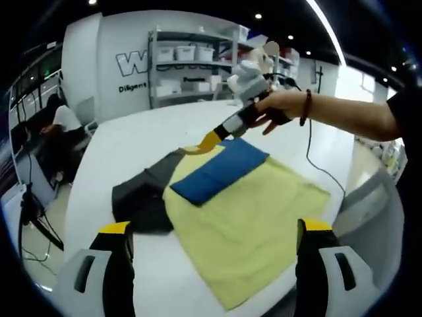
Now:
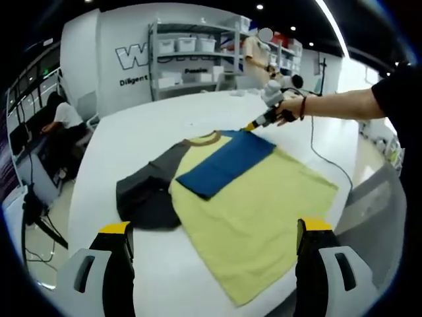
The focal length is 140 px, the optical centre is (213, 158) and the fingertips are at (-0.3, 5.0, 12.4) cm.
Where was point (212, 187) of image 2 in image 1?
[204, 195]
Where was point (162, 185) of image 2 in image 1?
[156, 192]
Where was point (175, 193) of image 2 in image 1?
[168, 199]
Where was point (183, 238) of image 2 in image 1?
[176, 243]
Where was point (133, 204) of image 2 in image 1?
[128, 209]
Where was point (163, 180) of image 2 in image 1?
[157, 187]
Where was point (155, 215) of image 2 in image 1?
[149, 220]
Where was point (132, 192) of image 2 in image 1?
[128, 198]
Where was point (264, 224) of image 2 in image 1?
[254, 231]
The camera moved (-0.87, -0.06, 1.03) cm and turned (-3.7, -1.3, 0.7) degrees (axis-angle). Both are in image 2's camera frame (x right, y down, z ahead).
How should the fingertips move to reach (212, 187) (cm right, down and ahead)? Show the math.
In image 1: (204, 195)
Lens distortion: small
Without the rotation = (204, 195) rotated by (3.7, 1.3, -0.7) degrees = (208, 186)
Parallax in x = 208 - 212 = -4 px, too small to triangulate
Estimated depth ~ 29.2 cm
Right of the camera ~ -0.3 cm
Down from the camera ~ 6.2 cm
Offset = (right, down, depth) - fingertips = (-0.3, 6.2, 29.2) - (-0.3, 5.0, 12.4) = (0.0, 1.2, 16.8) cm
Between the fingers? no
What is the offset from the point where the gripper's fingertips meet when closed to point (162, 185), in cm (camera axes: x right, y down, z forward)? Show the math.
In image 1: (156, 192)
Lens distortion: small
Without the rotation = (156, 192) rotated by (3.7, 1.3, -0.7) degrees = (161, 183)
Parallax in y = 183 - 185 = -2 px, too small to triangulate
Estimated depth ~ 28.3 cm
Right of the camera ~ -11.0 cm
Down from the camera ~ 5.9 cm
Offset = (right, down, depth) - fingertips = (-11.0, 5.9, 28.3) - (-0.3, 5.0, 12.4) = (-10.7, 0.9, 15.9) cm
Between the fingers? no
